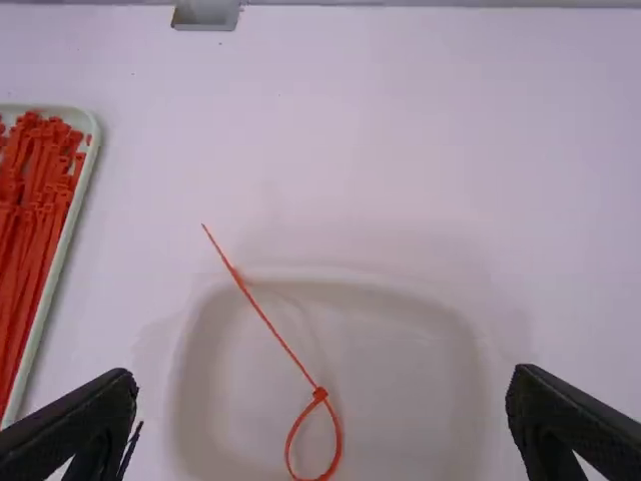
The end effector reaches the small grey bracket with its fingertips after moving 114 mm to the left, 108 mm up and 362 mm forward.
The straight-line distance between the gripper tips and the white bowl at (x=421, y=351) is 179 mm.
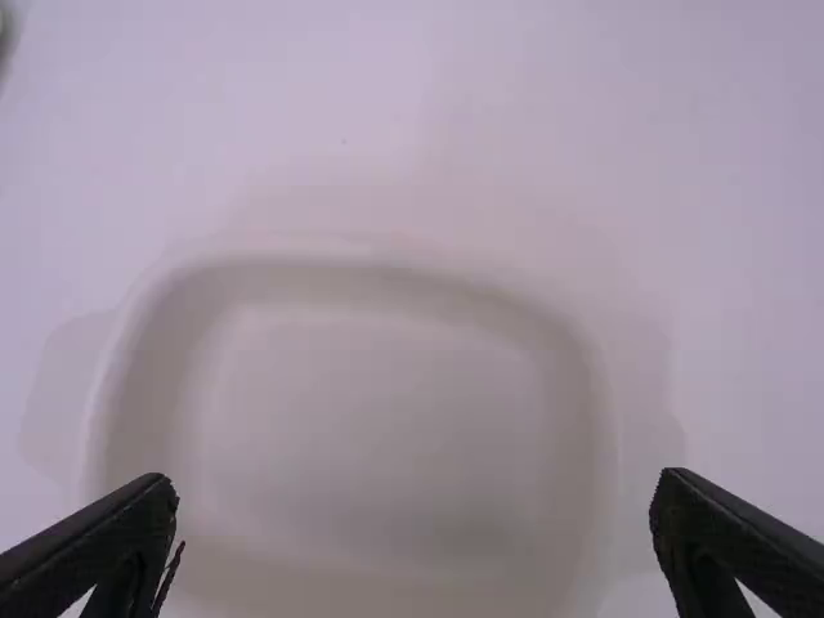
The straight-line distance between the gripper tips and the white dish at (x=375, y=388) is 126 mm.
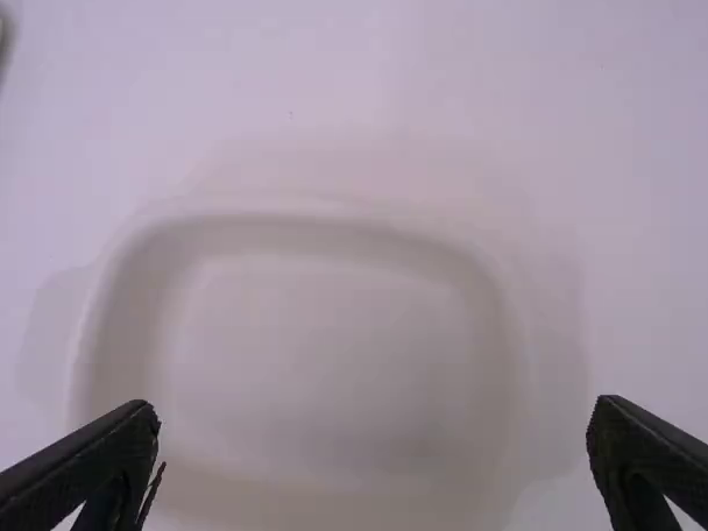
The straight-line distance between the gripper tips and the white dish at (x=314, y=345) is 134 mm.
